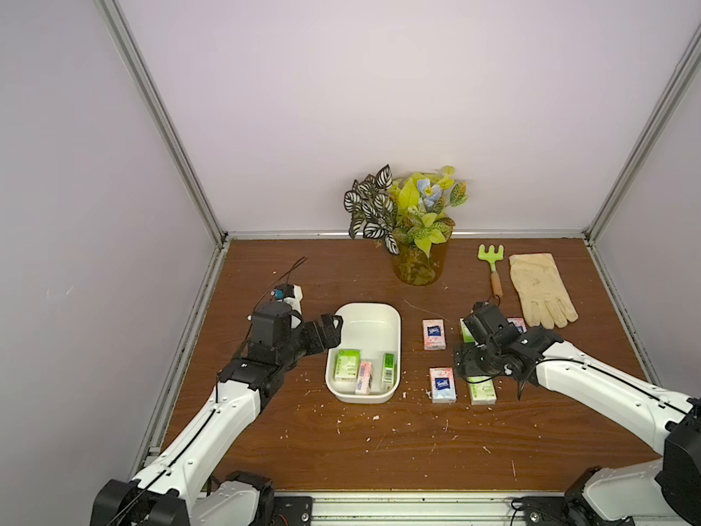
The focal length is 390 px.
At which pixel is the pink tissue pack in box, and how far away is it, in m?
(444, 387), 0.891 m
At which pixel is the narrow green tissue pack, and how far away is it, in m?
(388, 380), 0.870 m
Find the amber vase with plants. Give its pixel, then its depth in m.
(410, 211), 0.982 m
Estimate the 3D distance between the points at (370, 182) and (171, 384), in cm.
70.9
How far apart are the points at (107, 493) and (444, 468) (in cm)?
60.2
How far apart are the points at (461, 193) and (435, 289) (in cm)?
27.7
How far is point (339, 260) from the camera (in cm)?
117.3
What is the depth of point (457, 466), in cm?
81.0
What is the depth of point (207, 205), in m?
1.167
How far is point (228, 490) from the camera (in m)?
0.618
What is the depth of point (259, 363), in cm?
64.7
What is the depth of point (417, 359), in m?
0.972
